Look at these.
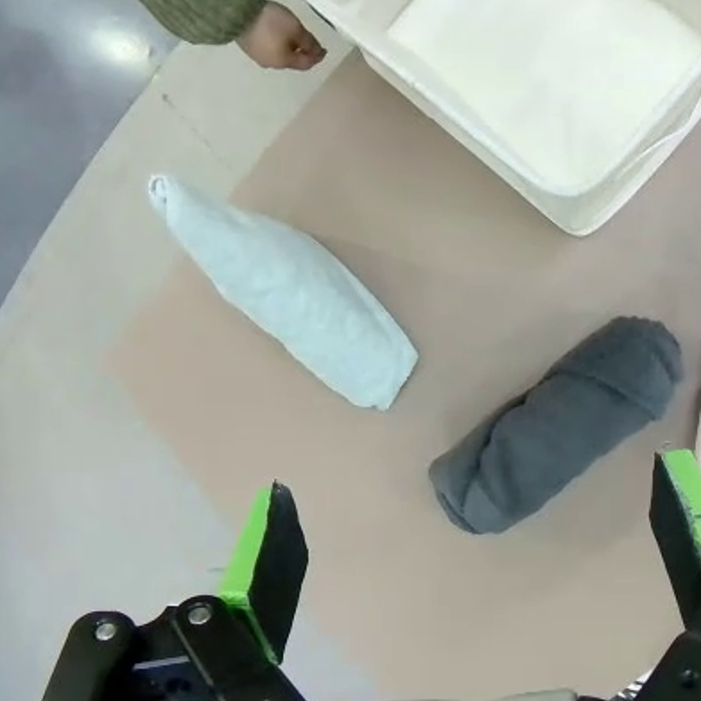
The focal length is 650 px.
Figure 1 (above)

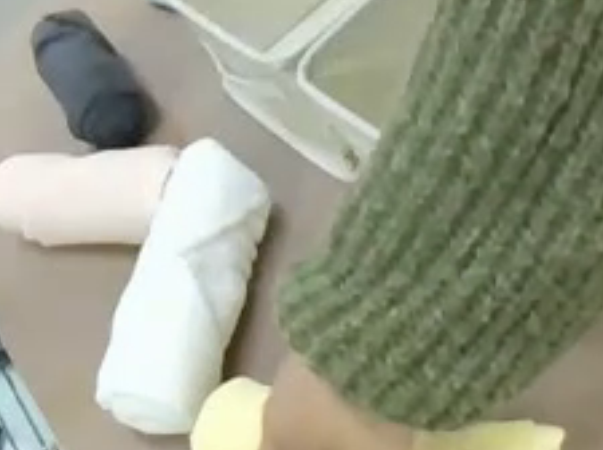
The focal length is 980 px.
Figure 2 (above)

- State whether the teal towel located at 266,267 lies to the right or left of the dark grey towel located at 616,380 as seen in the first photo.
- Left
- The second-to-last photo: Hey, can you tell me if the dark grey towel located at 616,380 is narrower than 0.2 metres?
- Yes
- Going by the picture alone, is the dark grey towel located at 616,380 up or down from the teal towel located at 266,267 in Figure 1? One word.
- Down
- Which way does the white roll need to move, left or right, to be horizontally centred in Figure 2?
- Right
